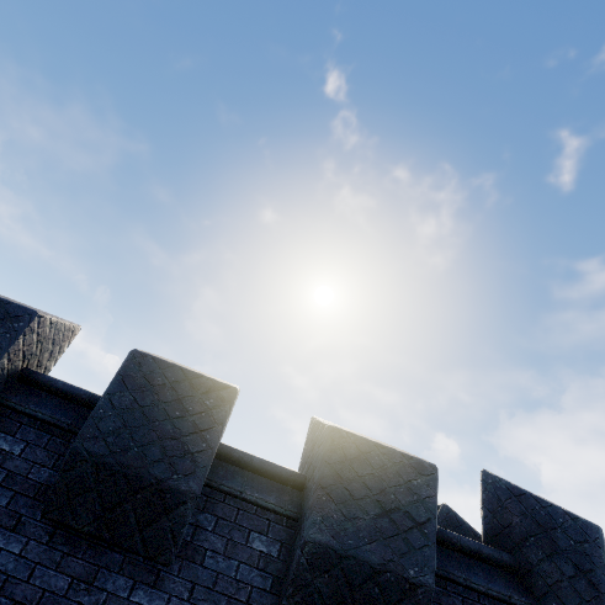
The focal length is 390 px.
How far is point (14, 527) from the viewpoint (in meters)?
3.77

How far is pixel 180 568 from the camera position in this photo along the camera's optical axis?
399 centimetres

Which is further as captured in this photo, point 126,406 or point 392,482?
point 392,482

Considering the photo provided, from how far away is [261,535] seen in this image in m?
4.34

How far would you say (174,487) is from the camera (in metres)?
3.91

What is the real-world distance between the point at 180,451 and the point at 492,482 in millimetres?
4196

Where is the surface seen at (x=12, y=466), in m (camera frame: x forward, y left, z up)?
(4.03, 3.09, -1.75)

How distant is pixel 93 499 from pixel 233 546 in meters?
1.53

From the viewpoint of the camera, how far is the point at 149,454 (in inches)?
157

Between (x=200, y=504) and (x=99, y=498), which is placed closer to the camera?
(x=99, y=498)

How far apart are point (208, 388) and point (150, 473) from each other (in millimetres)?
1039

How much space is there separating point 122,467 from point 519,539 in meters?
4.73

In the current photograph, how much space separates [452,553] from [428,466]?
42.3 inches

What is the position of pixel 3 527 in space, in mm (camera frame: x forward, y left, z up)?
(3748, 2960, -2227)

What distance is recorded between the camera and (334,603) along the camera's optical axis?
393 cm

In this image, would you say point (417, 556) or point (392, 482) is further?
point (392, 482)

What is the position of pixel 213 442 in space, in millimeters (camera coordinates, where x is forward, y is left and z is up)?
(4220, 973, -1510)

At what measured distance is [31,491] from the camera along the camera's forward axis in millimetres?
3965

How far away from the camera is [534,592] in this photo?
187 inches

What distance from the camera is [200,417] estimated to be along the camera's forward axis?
4325 mm

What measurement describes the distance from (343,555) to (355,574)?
20 centimetres
